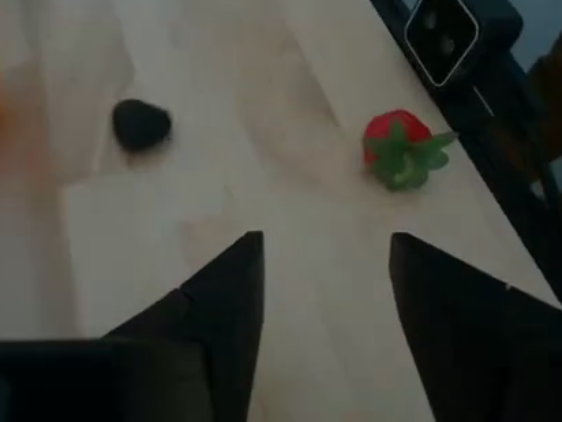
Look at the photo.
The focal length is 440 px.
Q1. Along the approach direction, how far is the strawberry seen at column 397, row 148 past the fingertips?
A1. approx. 9.3 centimetres

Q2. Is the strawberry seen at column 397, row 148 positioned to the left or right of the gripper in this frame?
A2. right

